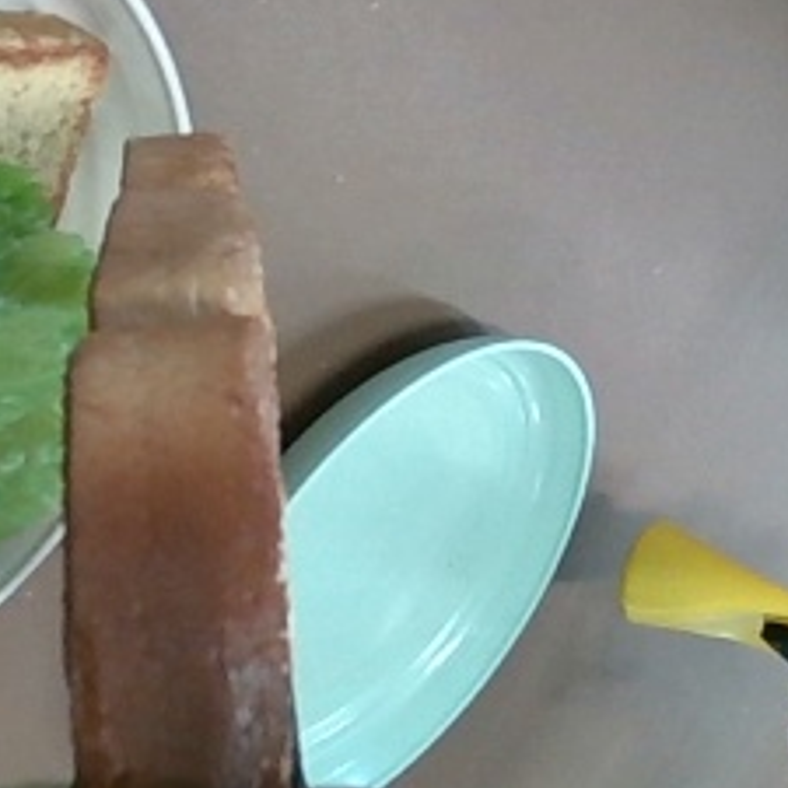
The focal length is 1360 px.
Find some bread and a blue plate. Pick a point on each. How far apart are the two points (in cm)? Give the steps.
Bread: at (180, 621), depth ≈ 11.4 cm
Blue plate: at (436, 485), depth ≈ 48.8 cm
Gap across the image ≈ 8.7 cm
Depth gap = 48.8 - 11.4 = 37.4 cm
Distance = √(gap across the image² + depth gap²) = √(8.7² + 37.4²) = 38.4 cm
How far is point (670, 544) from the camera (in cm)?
58.8
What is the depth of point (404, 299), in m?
0.435
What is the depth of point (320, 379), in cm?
42.1
